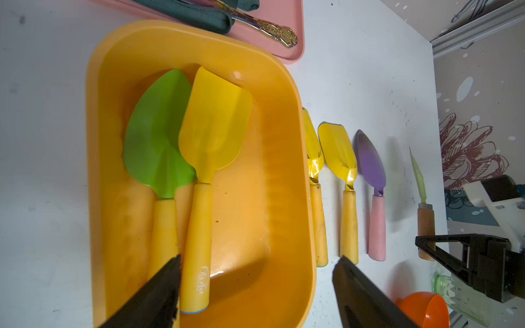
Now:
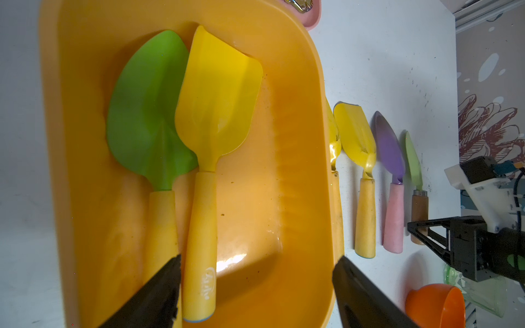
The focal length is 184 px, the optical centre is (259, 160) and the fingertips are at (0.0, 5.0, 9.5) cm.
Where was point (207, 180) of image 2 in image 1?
[204, 191]
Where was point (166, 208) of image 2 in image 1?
[168, 215]
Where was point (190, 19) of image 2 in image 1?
[194, 61]
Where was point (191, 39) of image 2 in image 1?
[193, 77]
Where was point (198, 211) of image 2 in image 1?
[196, 217]
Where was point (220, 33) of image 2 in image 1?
[217, 70]
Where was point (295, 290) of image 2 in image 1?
[280, 291]
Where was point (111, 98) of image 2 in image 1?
[127, 124]
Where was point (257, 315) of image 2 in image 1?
[246, 313]
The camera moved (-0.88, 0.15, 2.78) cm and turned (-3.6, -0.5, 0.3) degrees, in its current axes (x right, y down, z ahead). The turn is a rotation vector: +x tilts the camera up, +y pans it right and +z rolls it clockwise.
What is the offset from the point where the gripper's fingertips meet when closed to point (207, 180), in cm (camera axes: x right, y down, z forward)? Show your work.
Match in image 1: (204, 191)
Lens distortion: small
Corrected for the turn = (204, 191) rotated by (3.6, 0.5, -0.3) degrees = (206, 179)
Disparity in x = 206 − 207 = -1 px, too small to triangulate
Depth by eye ≈ 14.9 cm
Right of the camera = (x − centre x) × depth / focal length = (207 − 259) × 14.9 / 184 = -4.2 cm
Down from the camera = (y − centre y) × depth / focal length = (180 − 160) × 14.9 / 184 = 1.6 cm
From the fingertips = (right, down, depth) − fingertips = (-4.2, 1.6, 14.9) − (0.0, 5.0, 9.5) = (-4.2, -3.4, 5.4) cm
Between the fingers? no
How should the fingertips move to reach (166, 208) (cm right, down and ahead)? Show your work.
Match in image 1: (168, 215)
Lens distortion: small
Corrected for the turn = (168, 215) rotated by (3.6, 0.5, -0.3) degrees = (172, 203)
Disparity in x = 172 − 166 = 6 px, too small to triangulate
Depth by eye ≈ 13.5 cm
Right of the camera ≈ -6.8 cm
Down from the camera ≈ 3.3 cm
From the fingertips = (right, down, depth) − fingertips = (-6.8, 3.3, 13.5) − (0.0, 5.0, 9.5) = (-6.8, -1.7, 4.0) cm
Between the fingers? no
